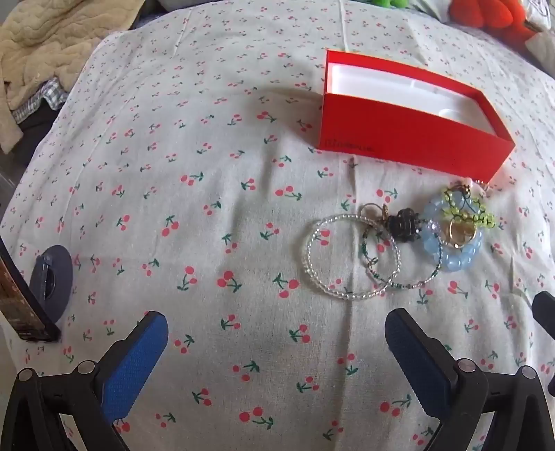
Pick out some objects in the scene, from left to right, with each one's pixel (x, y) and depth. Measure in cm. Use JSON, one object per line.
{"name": "red cardboard box", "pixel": [379, 108], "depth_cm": 15.9}
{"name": "light blue bead bracelet", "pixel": [454, 259], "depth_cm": 15.1}
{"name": "gold ring", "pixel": [457, 245], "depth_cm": 15.9}

